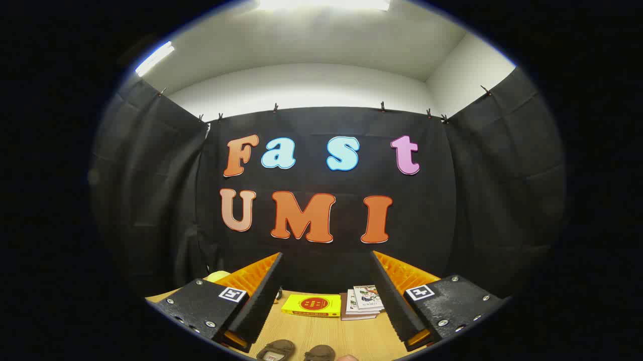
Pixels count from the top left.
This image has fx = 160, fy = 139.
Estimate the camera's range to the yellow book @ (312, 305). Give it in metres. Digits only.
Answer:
0.549
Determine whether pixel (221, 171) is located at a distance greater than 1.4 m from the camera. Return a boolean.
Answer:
False
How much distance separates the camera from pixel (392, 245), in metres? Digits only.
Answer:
0.820
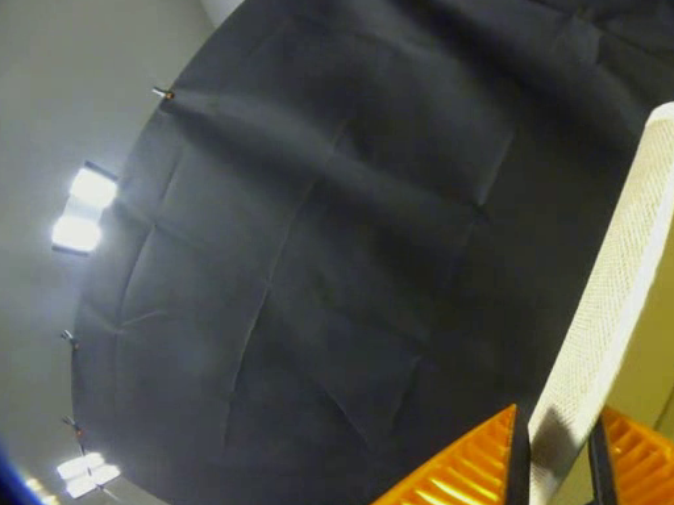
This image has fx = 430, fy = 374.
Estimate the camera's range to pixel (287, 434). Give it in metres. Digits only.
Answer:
0.955
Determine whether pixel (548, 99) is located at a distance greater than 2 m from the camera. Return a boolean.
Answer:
False
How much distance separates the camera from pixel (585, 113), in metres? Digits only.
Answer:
0.856
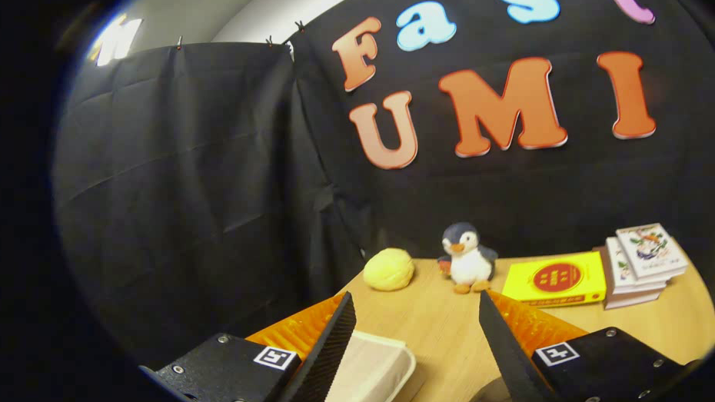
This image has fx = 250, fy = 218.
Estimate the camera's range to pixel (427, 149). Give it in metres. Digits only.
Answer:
0.857
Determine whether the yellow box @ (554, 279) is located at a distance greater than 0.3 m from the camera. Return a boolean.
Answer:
True
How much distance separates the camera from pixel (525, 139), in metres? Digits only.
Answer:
0.603
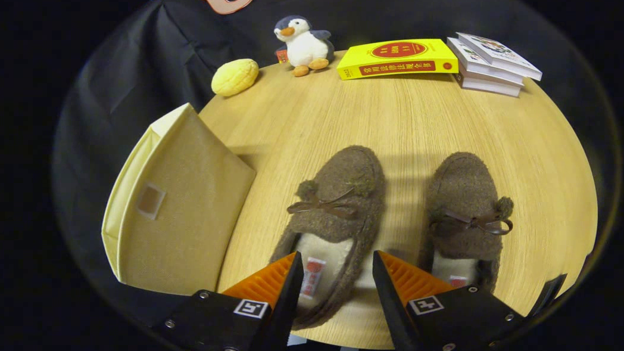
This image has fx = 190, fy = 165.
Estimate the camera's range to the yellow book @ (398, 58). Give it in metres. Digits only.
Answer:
0.292
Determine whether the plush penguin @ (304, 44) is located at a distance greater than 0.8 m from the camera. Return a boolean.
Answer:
False
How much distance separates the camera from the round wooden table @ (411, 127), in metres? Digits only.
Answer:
0.260
